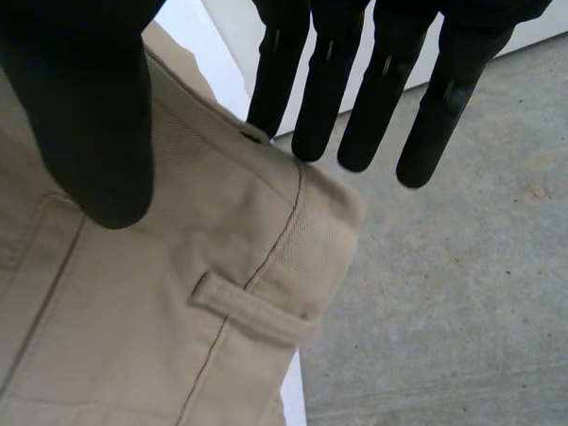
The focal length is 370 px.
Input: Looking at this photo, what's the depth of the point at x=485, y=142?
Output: 25.4 in
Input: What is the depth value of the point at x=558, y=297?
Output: 18.8 in
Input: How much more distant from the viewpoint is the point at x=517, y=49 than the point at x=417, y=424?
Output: 11.2 in
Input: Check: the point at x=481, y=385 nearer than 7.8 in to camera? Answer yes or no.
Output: No
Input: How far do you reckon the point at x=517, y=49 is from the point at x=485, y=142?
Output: 10.0 in
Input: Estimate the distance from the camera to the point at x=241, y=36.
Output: 26.8 in
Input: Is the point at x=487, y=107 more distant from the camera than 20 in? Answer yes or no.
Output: Yes
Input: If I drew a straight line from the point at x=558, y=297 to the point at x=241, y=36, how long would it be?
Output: 25.3 in
